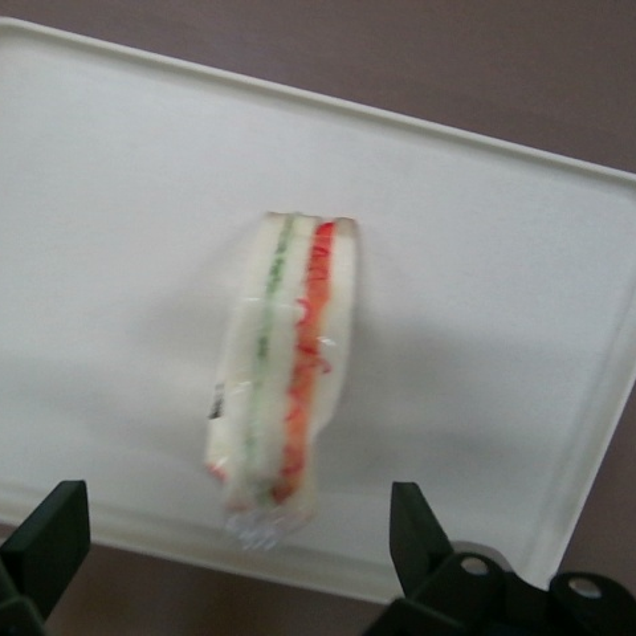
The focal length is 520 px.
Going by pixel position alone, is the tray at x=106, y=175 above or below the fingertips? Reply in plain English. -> The tray at x=106, y=175 appears above the fingertips in the image.
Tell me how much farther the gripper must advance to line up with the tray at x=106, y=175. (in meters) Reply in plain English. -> The remaining forward travel before the fingers are even with the tray is 0.121 m.
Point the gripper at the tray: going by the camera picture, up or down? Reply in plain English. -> To line up on the tray, the camera view shows the gripper should go up.
